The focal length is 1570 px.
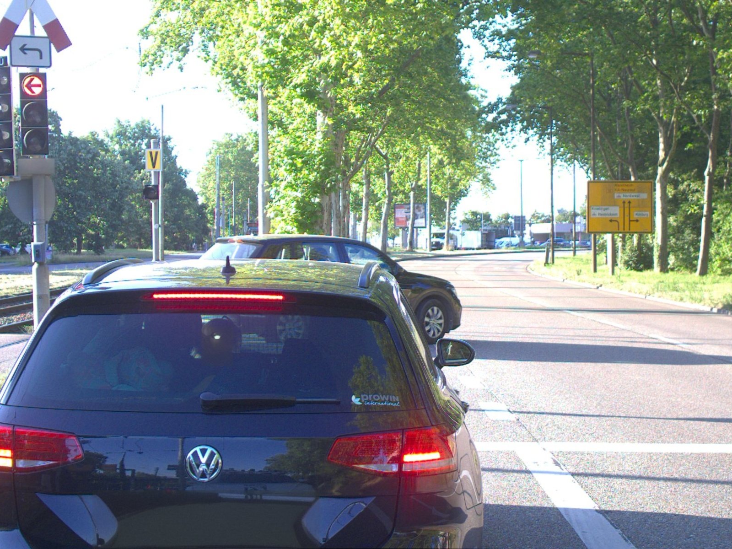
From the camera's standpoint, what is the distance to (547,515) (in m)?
8.92

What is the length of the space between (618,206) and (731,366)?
47.5m

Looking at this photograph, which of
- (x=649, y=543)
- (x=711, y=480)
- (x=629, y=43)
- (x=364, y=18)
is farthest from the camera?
(x=629, y=43)

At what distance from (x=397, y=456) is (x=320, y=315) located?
516mm

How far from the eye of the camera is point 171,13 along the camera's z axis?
60.9 meters

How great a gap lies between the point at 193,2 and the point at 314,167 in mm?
14116

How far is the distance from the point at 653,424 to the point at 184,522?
9233 millimetres

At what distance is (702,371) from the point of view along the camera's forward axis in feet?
64.3

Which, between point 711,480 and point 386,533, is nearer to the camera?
point 386,533

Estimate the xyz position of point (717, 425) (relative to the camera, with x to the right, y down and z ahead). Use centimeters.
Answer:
(302, 129, 1351)

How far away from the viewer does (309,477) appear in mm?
4670

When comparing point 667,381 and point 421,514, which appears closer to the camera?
point 421,514

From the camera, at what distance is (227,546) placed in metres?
4.71

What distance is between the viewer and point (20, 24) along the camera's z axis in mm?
15351

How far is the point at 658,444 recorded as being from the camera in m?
12.1

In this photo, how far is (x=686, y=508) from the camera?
9.22m

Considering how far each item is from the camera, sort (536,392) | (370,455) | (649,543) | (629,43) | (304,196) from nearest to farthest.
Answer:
(370,455), (649,543), (536,392), (304,196), (629,43)

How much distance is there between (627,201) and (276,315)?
208ft

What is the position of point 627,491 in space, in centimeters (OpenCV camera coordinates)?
(164, 134, 981)

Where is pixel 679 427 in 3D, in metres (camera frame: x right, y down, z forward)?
(2.67, 1.29, 13.37)

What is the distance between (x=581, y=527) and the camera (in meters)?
8.61

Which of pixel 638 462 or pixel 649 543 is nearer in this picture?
pixel 649 543

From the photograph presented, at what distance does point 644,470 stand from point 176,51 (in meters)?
53.7
